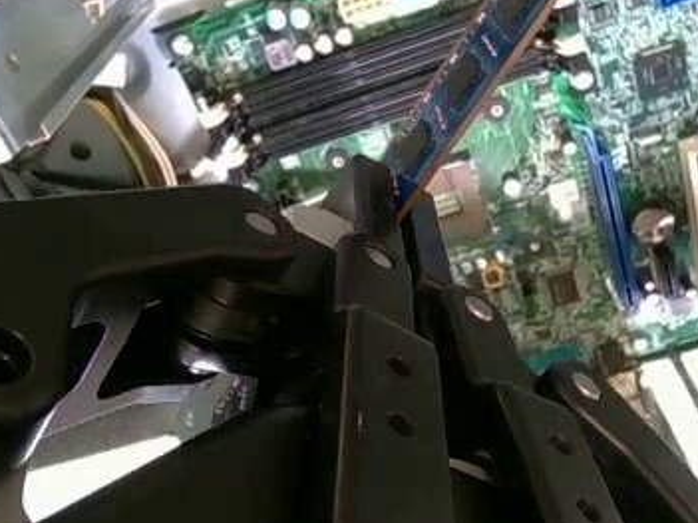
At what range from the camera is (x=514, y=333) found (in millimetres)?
416

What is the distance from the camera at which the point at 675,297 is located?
39.9 cm

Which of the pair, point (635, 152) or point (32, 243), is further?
point (635, 152)

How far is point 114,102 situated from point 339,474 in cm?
30.5

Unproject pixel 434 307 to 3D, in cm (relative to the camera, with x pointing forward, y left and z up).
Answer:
(12.2, -1.3, -0.7)

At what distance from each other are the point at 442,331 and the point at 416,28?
0.23 metres

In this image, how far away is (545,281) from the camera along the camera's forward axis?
1.300ft

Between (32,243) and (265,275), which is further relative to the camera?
(265,275)

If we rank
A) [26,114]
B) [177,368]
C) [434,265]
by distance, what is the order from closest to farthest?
1. [177,368]
2. [434,265]
3. [26,114]

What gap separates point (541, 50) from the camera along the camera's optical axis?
1.057ft

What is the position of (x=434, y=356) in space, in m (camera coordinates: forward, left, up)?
(0.099, -0.011, -0.012)

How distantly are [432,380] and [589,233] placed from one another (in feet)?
1.01

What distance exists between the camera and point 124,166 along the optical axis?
37.1 cm

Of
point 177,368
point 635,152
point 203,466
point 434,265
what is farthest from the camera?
point 635,152

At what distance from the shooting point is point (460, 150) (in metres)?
0.36

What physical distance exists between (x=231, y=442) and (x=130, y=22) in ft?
0.79

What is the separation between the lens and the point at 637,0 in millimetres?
318

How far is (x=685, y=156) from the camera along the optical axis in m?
0.35

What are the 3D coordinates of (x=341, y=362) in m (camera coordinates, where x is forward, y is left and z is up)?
(0.089, 0.001, -0.011)

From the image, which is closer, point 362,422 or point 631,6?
point 362,422

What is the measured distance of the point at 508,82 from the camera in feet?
1.11

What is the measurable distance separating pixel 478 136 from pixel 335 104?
0.07m

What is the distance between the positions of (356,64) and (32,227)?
25.8cm
